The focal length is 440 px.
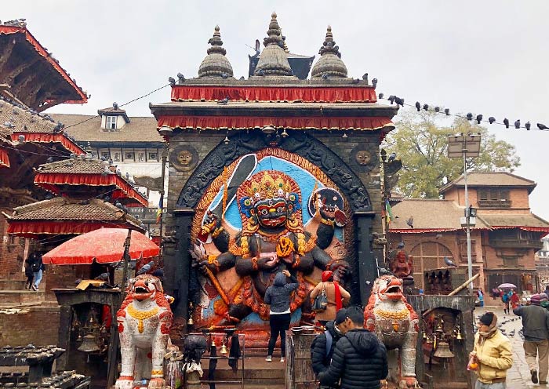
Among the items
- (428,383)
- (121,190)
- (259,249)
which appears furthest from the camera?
(121,190)

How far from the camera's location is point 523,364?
428 inches

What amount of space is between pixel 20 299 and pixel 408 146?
29.9 m

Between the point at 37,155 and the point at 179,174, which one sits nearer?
the point at 179,174

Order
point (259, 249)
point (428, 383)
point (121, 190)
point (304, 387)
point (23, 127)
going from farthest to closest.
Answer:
point (23, 127) > point (121, 190) > point (259, 249) > point (428, 383) > point (304, 387)

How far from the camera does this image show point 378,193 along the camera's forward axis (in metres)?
11.6

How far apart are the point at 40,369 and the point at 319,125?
8.61 meters

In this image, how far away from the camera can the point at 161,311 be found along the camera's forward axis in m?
7.50

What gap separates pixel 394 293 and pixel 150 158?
3120cm

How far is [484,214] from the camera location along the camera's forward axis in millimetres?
30203

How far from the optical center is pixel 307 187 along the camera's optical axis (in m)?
11.6

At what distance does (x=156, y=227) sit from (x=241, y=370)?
1876 cm

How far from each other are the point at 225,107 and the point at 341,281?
5390 mm

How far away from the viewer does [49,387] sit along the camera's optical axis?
5.09 m

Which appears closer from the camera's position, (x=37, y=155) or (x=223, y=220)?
(x=223, y=220)

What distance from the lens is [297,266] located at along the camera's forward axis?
1084 cm

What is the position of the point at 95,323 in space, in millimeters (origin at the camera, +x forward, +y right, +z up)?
(8688, -3550, -2556)

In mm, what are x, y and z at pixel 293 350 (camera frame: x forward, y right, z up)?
(6848, 300, -2431)

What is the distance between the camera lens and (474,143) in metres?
21.5

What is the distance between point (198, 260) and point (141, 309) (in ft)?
11.5

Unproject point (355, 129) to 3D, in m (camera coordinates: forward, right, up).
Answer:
(11.74, 2.17, 1.75)

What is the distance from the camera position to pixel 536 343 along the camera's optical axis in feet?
28.8

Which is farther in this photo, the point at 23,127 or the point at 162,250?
the point at 23,127
